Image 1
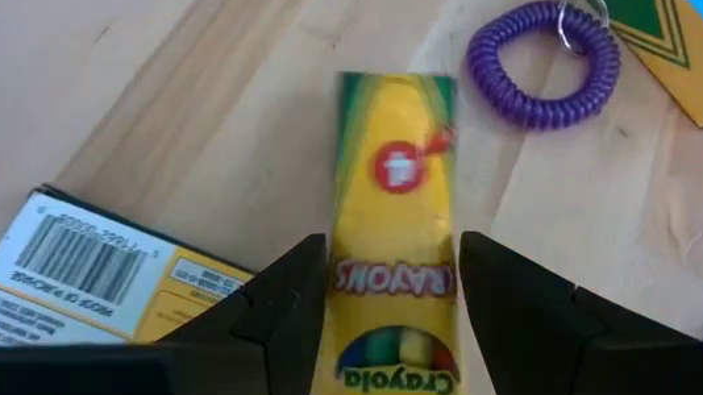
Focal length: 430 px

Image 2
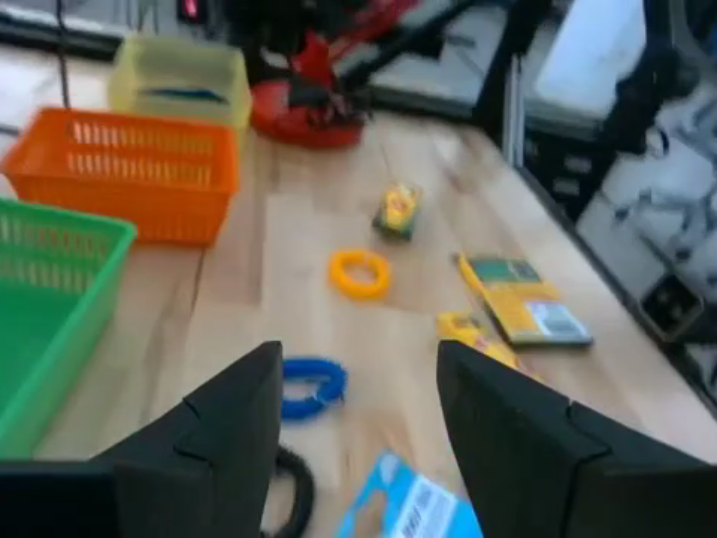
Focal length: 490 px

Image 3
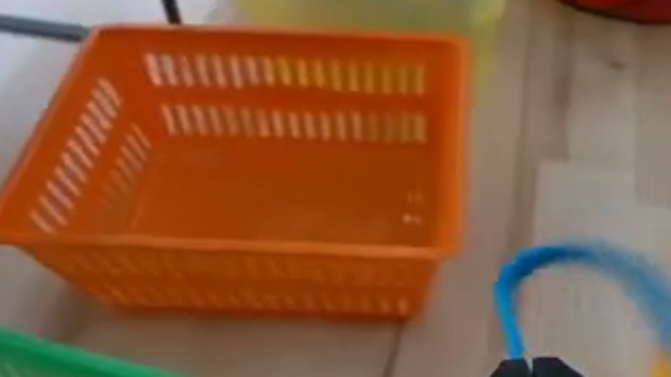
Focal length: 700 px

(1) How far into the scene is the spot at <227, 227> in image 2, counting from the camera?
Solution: ~39 cm.
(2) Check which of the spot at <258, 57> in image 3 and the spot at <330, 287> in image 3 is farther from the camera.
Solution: The spot at <258, 57> in image 3.
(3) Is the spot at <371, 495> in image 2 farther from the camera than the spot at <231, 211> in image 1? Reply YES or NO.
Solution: YES.
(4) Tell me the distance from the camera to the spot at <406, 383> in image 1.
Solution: ~10 cm.
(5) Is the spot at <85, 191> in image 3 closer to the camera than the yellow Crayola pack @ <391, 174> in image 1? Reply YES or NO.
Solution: NO.
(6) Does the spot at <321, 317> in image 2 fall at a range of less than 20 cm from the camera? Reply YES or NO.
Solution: NO.
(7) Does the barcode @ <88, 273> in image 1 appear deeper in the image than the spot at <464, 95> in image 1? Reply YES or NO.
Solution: NO.
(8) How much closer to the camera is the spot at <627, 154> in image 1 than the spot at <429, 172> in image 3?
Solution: 16 cm.
